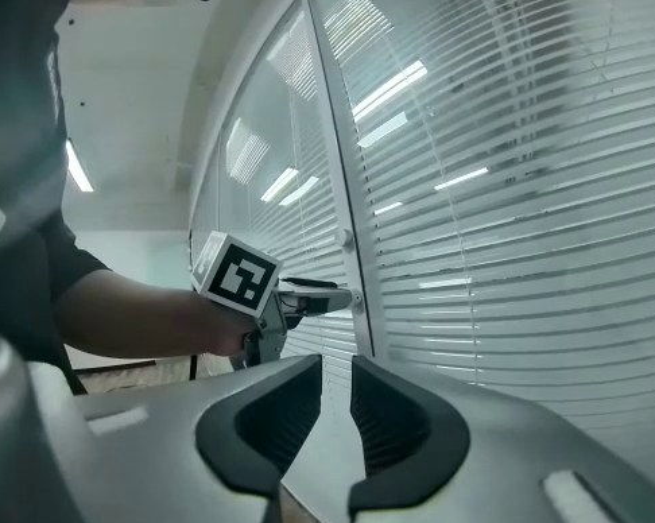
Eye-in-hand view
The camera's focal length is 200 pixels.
Estimate how far from the lens the spot at (301, 334) is.
The estimated depth of the spot at (301, 334) from the camera is 0.462m.
Guess how far the spot at (290, 174) is from the lens.
The camera's distance to the spot at (290, 174) comes out to 0.489m.
Okay, the spot at (174, 142) versus the spot at (479, 152): which one's closer to the camera?
In the comparison between the spot at (174, 142) and the spot at (479, 152), the closer to the camera is the spot at (479, 152).
Is it the spot at (434, 361) or the spot at (231, 334) that's closer to the camera?
The spot at (434, 361) and the spot at (231, 334) differ in depth, and the closer of them is the spot at (231, 334).
Can you tell how far the spot at (342, 115) is from the camera?
The estimated depth of the spot at (342, 115) from the camera is 0.355m.
Give an estimate of the distance between the spot at (434, 361) and the spot at (342, 115).
Going straight from the spot at (434, 361) to the spot at (342, 115) covers 0.460m.
